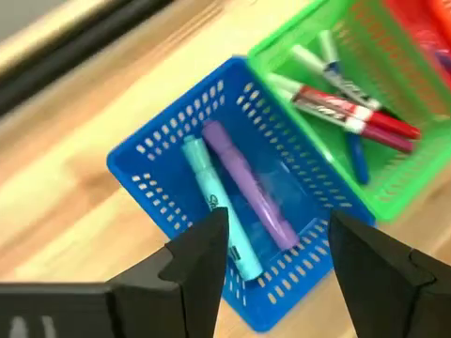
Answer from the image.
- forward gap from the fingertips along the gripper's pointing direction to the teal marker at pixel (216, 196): 115 mm.
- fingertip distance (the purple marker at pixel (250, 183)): 130 mm.
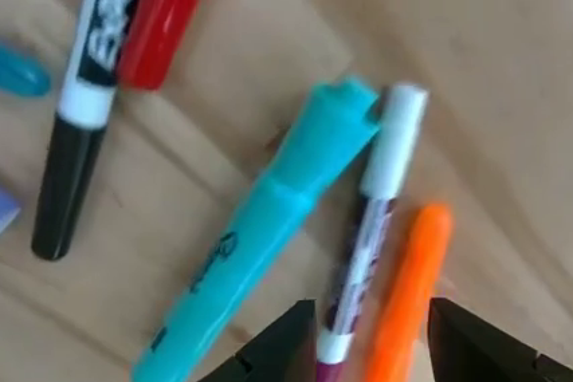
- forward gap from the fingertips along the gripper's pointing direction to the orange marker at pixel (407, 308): 29 mm.
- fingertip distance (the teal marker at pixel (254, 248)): 39 mm.
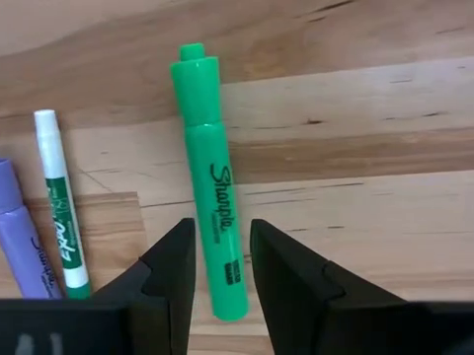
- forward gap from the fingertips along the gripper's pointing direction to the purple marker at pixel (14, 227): 38 mm.
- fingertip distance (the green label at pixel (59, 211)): 87 mm.
